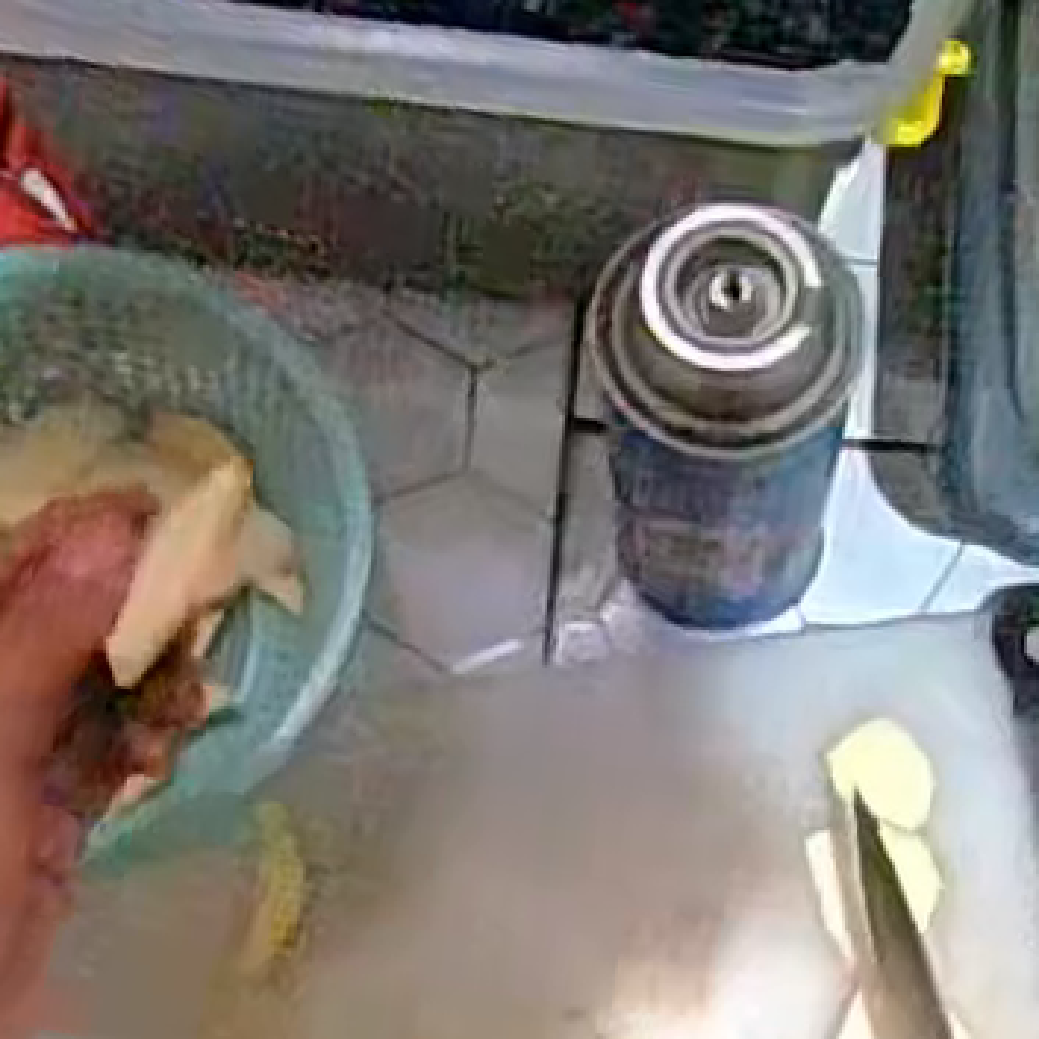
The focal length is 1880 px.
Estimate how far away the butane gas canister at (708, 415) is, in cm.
51.3
